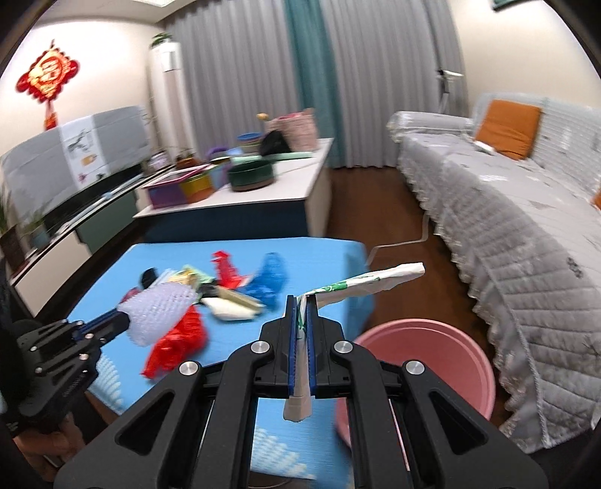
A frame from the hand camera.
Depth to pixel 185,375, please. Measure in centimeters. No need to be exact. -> ~6 cm
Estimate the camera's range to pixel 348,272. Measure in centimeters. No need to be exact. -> ~44 cm
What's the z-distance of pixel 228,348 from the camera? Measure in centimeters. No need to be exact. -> ~31 cm
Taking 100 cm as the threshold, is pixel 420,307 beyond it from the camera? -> Nope
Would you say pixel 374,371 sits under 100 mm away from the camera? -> Yep
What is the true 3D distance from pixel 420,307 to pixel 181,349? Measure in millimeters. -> ~720 mm
